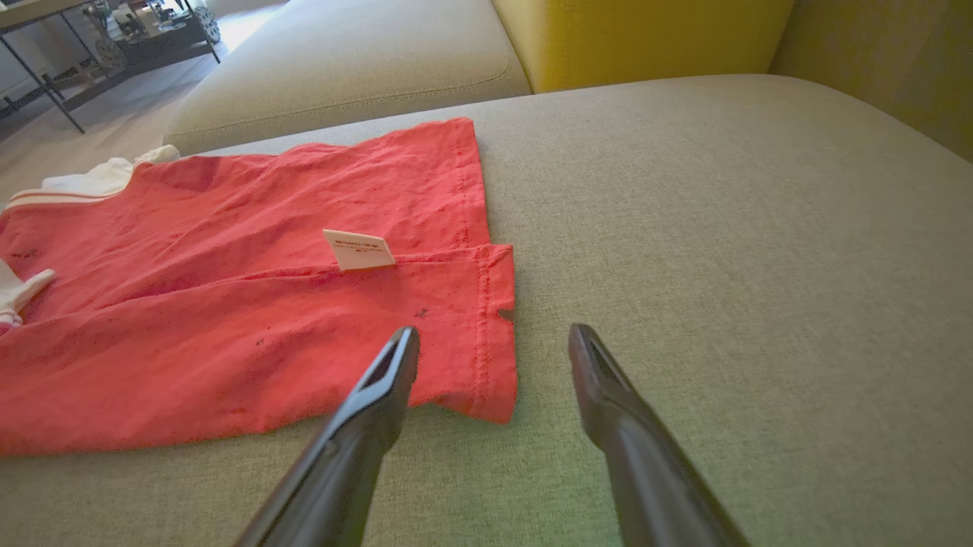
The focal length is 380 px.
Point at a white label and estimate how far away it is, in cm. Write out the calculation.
Position in the image: (358, 249)
Opposite edges: (332, 249), (393, 258)
Span in pixels = sqrt((393 - 332)**2 + (258 - 249)**2) = 62 px
Actual span ~ 3.0 cm
Depth = focal length * actual span / span in pixels = 380 * 3.0 / 62 = 18.4 cm
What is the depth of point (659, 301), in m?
0.179
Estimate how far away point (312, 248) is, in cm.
20.9
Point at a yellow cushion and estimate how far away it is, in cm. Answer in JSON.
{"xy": [647, 39], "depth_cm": 44.8}
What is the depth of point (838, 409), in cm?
14.5
